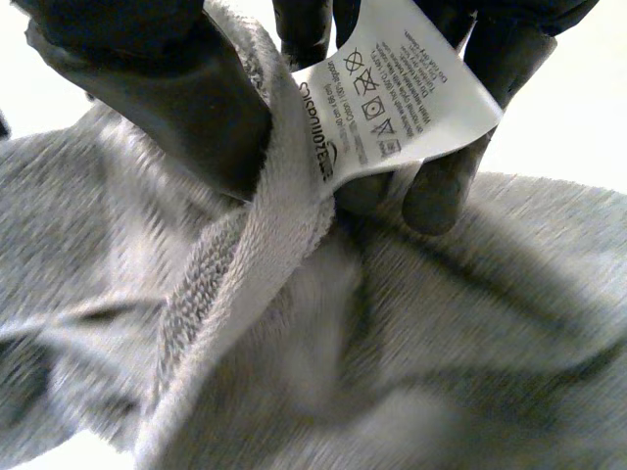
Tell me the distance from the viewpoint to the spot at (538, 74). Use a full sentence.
In this image, the depth of the spot at (538, 74) is roughly 62.8 cm.
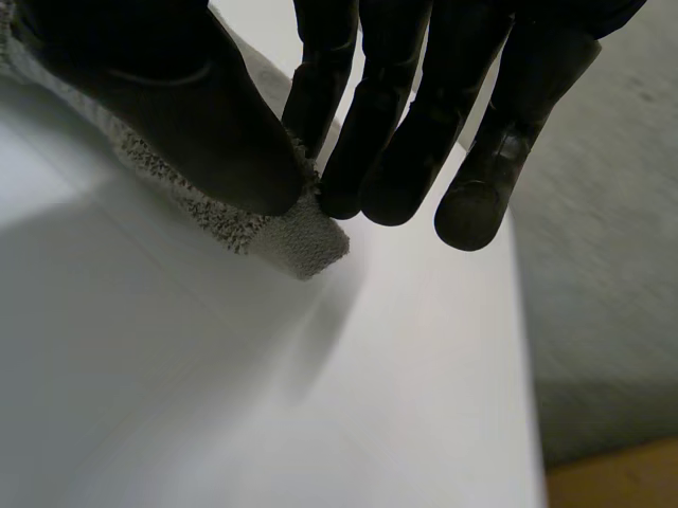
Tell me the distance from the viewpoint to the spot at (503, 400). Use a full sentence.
In this image, the depth of the spot at (503, 400) is roughly 28.6 cm.
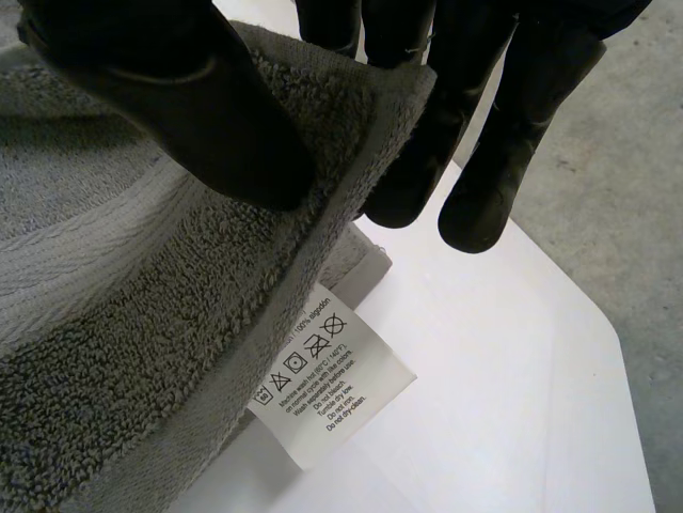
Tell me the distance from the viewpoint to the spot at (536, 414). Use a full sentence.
In this image, the depth of the spot at (536, 414) is roughly 32.5 cm.
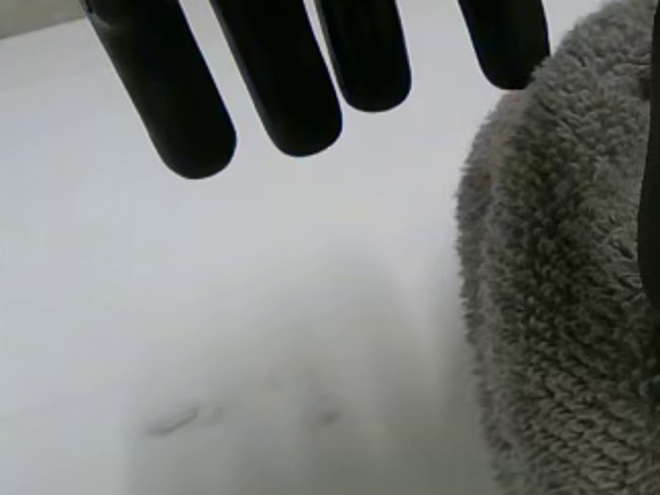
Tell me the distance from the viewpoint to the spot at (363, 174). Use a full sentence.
In this image, the depth of the spot at (363, 174) is roughly 45.3 cm.
